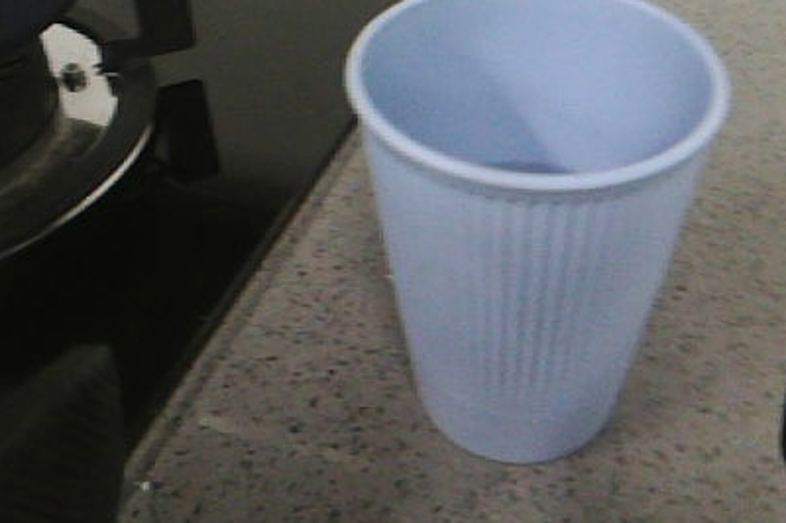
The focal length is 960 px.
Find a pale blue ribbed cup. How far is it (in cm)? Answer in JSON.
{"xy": [543, 115], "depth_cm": 25.7}
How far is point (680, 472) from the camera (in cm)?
25.6
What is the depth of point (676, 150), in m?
0.191
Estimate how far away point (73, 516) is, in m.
0.099
